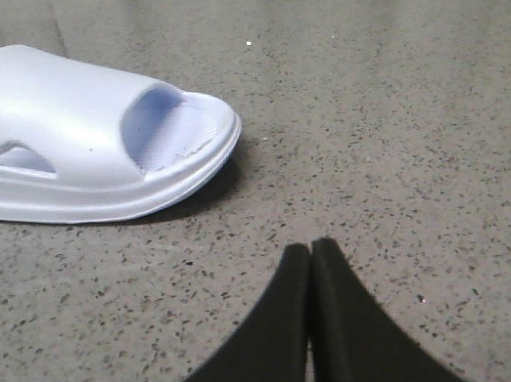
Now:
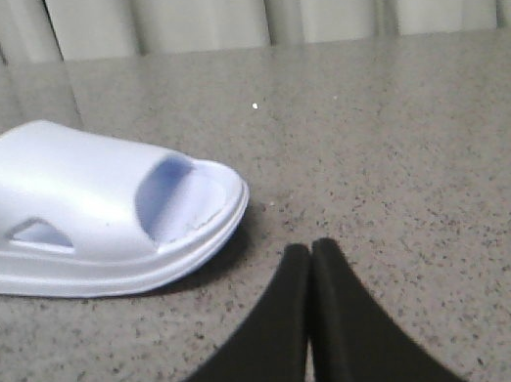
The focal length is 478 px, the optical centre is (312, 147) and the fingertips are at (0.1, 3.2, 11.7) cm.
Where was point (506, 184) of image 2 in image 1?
[508, 123]
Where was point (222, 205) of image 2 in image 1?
[213, 135]
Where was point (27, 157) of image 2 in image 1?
[5, 79]
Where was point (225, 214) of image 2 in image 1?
[216, 144]
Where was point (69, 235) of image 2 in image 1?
[52, 161]
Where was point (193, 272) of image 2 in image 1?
[182, 201]
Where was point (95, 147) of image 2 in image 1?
[78, 72]
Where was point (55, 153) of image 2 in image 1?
[34, 77]
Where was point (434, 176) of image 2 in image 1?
[433, 115]
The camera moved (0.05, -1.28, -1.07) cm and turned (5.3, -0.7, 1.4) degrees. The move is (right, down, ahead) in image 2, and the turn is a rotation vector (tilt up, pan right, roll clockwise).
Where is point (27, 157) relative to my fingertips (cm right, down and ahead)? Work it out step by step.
Match in image 1: (5, 79)
Lens distortion: small
Without the rotation = (5, 79) rotated by (-5.3, 0.7, -1.4) degrees = (15, 131)
Disparity in y = 131 - 157 = -26 px
Pixels from centre = 131 - 147 = -16 px
Depth = (focal length * move down - pixels from centre * move ahead) / disparity = (478 * (-1.28) - (-16) * (-1.07)) / (-26) = (-611.84 - 17.12) / (-26) = -628.96 / (-26) = 24.2 cm
Right of the camera ≈ -14.2 cm
Down from the camera ≈ 0.5 cm
From the fingertips = (right, down, depth) - fingertips = (-14.2, 0.5, 24.2) - (0.1, 3.2, 11.7) = (-14.3, -2.7, 12.5) cm
Between the fingers? no
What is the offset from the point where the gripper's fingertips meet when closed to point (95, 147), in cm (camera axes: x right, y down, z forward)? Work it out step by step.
Match in image 1: (78, 72)
Lens distortion: small
Without the rotation = (78, 72) rotated by (-5.3, 0.7, -1.4) degrees = (86, 123)
Disparity in y = 123 - 147 = -24 px
Pixels from centre = 123 - 147 = -24 px
Depth = (focal length * move down - pixels from centre * move ahead) / disparity = (478 * (-1.28) - (-24) * (-1.07)) / (-24) = (-611.84 - 25.68) / (-24) = -637.52 / (-24) = 26.6 cm
Right of the camera = (x - centre x) * depth / focal length = (95 - 312) * 26.6 / 478 = -12.1 cm
Down from the camera = (y - centre y) * depth / focal length = (147 - 147) * 26.6 / 478 = 0.0 cm
From the fingertips = (right, down, depth) - fingertips = (-12.1, 0.0, 26.6) - (0.1, 3.2, 11.7) = (-12.2, -3.2, 14.9) cm
Between the fingers? no
